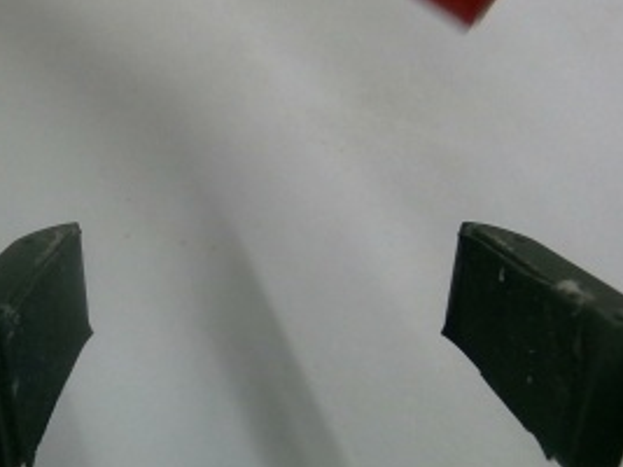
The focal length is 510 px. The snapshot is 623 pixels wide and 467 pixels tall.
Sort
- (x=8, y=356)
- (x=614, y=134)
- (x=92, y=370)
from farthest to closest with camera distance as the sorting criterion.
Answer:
(x=614, y=134), (x=92, y=370), (x=8, y=356)

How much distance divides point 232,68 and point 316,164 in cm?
5.3

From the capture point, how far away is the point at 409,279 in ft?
0.595

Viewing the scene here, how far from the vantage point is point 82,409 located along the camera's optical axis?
0.458 feet

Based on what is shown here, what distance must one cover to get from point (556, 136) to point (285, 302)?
13.7 centimetres

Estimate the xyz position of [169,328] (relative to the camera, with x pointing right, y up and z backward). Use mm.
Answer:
(-45, -30, -155)

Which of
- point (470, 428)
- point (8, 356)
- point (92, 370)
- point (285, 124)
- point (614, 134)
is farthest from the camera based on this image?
point (614, 134)

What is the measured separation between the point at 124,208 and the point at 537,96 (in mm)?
178

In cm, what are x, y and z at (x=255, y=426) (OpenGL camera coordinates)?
(-1.7, -5.8, -15.0)

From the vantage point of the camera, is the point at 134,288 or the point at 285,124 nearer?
the point at 134,288

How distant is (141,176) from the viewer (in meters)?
0.174

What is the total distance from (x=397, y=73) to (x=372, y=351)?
118mm

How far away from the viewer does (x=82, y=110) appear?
7.04 inches

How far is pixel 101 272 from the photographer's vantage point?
157 mm

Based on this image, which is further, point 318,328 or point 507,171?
point 507,171

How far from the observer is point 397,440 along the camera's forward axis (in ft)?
0.519

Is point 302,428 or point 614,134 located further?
point 614,134

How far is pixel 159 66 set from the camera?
194mm

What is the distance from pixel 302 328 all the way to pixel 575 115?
0.153 meters

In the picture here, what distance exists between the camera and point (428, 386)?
168 millimetres

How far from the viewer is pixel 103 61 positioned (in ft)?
0.623

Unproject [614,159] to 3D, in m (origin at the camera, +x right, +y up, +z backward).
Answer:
(0.122, 0.030, -0.225)

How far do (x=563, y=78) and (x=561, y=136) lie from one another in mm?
32
